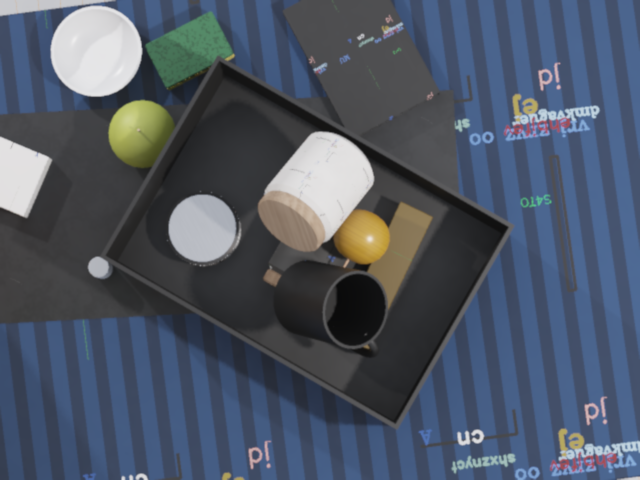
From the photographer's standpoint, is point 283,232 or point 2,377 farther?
point 2,377

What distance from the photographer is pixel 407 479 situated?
2.33 meters

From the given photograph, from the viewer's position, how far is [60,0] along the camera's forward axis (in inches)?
125.41

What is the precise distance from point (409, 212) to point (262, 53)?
0.849ft

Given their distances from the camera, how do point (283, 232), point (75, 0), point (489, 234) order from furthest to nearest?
point (75, 0), point (489, 234), point (283, 232)

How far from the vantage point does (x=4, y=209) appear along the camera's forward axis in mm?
2354

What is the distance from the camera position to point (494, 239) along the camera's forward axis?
234.0 cm

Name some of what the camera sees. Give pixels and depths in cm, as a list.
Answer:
- cylinder [100,268]: 231.2 cm
- sponge [189,50]: 233.7 cm

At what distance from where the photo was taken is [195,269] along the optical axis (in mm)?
2344

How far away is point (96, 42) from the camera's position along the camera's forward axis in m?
2.36

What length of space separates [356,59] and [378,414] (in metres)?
0.42

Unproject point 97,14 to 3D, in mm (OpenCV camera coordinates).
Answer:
(-259, -263, 2349)

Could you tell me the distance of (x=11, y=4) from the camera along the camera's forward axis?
3.19 meters

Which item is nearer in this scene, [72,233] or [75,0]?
[72,233]

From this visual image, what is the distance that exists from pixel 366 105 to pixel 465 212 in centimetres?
16.9

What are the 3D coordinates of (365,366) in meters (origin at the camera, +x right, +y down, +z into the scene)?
(0.053, 0.147, 2.334)

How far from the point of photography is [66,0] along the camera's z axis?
10.451ft

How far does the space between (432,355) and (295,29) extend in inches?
16.15
